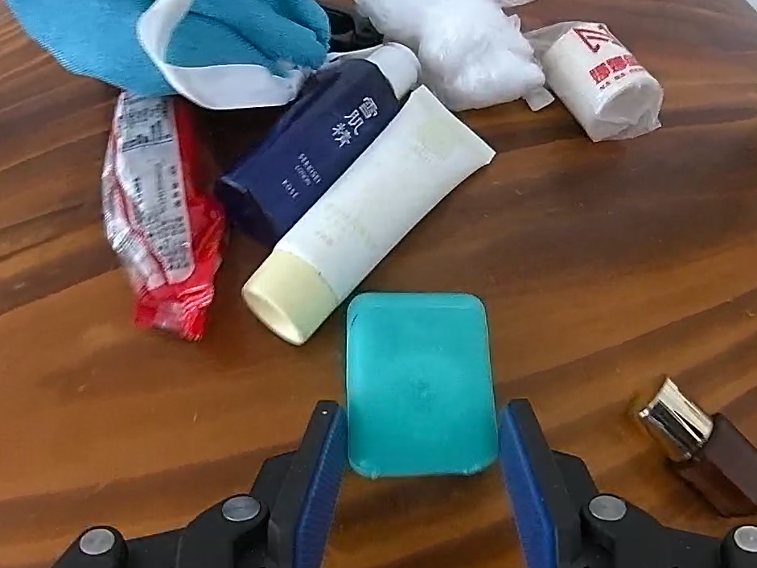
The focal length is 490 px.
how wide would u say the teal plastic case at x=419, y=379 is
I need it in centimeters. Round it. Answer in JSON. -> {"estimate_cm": 4}
